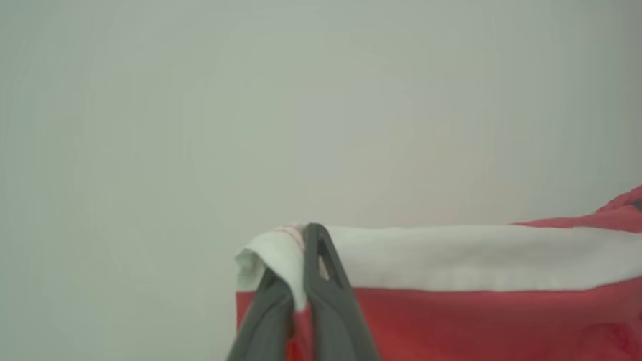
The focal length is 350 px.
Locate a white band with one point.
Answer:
(489, 259)

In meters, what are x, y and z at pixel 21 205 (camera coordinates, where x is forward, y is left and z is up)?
(0.181, 0.169, -0.013)

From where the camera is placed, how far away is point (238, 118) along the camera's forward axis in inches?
9.45

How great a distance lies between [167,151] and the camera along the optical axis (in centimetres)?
21.8

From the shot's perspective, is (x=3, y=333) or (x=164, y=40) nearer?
(x=3, y=333)

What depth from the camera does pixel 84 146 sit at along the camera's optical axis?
199mm

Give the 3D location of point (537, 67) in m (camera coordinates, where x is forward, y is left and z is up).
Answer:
(0.457, -0.267, 0.139)

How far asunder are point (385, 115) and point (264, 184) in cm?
18.3

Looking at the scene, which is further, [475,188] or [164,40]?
[475,188]

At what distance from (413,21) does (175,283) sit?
354 millimetres

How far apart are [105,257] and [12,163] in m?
0.073

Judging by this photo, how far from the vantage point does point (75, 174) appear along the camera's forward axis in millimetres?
195

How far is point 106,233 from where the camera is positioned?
197 millimetres

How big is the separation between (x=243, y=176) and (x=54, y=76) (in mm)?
124

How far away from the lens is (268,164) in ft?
0.807

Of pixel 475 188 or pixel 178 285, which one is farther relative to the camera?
pixel 475 188

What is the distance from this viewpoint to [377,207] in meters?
0.316

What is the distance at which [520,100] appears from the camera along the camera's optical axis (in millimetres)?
453
